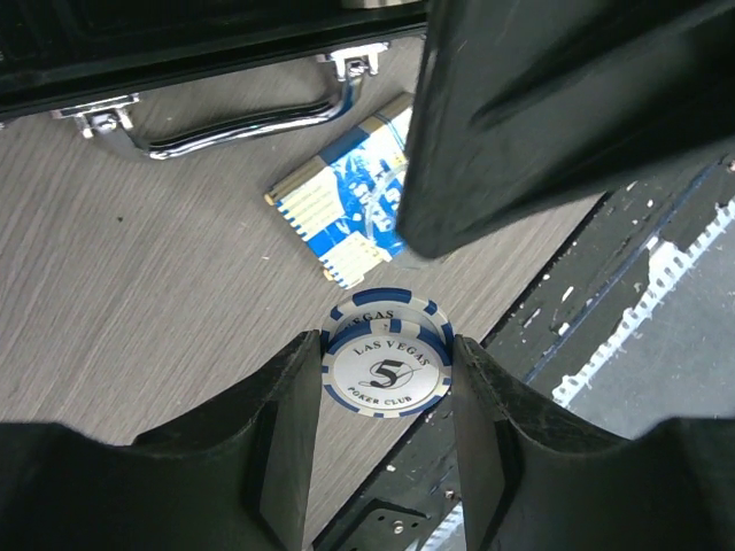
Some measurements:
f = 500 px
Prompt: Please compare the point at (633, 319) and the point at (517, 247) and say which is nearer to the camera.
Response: point at (517, 247)

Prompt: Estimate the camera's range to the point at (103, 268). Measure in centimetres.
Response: 25.5

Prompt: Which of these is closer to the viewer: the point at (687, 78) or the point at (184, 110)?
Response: point at (687, 78)

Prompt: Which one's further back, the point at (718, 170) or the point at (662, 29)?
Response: point at (718, 170)

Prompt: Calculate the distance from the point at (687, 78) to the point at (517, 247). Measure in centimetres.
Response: 25.2

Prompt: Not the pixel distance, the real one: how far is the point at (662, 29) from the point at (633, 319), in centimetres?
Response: 38.5

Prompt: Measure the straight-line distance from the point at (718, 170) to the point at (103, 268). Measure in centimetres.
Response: 41.5

